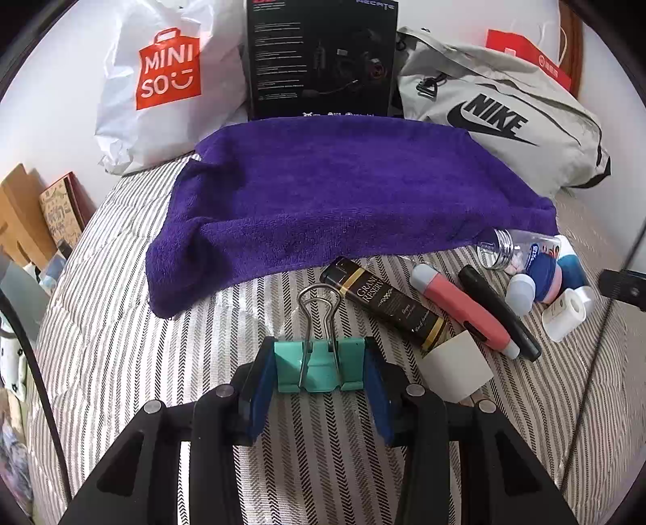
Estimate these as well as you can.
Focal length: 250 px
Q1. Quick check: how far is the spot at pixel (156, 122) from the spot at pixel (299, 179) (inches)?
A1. around 8.3 in

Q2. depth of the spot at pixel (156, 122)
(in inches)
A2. around 8.3 in

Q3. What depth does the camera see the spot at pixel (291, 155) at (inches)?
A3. around 9.7 in

